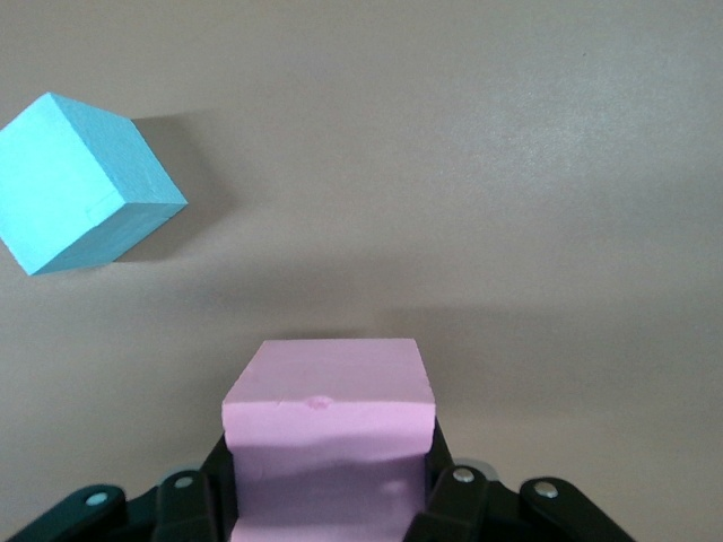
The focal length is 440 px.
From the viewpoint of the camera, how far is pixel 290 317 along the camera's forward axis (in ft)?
0.837

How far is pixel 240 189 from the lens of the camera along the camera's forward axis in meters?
0.247

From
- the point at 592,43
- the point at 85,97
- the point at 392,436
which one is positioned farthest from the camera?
the point at 85,97

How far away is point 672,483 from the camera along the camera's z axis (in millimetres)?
251

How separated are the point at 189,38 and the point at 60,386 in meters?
0.225

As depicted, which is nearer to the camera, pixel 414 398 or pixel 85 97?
pixel 414 398

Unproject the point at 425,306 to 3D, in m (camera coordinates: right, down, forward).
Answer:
(0.035, 0.019, 0.248)

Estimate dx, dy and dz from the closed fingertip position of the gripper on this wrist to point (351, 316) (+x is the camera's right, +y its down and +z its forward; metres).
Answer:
(0.004, -0.034, 0.088)

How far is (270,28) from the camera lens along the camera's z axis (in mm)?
233

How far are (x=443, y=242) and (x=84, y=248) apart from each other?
0.601 ft

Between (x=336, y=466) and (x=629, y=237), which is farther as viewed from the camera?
(x=629, y=237)

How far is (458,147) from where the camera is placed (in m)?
0.234

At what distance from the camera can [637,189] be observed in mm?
230

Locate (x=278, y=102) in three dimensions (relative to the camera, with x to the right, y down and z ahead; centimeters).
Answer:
(-4.7, -9.3, 23.8)

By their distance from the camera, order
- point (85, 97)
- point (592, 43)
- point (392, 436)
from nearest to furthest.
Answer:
point (392, 436)
point (592, 43)
point (85, 97)

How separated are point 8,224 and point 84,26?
0.123 metres

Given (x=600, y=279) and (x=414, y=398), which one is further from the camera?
(x=600, y=279)

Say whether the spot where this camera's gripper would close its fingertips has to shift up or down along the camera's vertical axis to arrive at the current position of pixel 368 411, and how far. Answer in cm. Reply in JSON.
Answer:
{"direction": "up", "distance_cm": 2.1}

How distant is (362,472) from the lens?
12.5cm

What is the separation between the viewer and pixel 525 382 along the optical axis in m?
0.249

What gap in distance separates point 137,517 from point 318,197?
175mm

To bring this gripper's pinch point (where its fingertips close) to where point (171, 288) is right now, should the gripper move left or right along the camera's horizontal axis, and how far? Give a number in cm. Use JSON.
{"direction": "left", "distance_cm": 10.4}

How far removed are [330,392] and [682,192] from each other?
8.60 inches

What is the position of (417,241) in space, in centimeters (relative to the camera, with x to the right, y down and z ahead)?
(3.0, -1.8, 24.3)

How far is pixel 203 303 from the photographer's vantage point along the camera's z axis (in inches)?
10.16

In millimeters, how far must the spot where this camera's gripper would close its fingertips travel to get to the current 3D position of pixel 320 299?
100
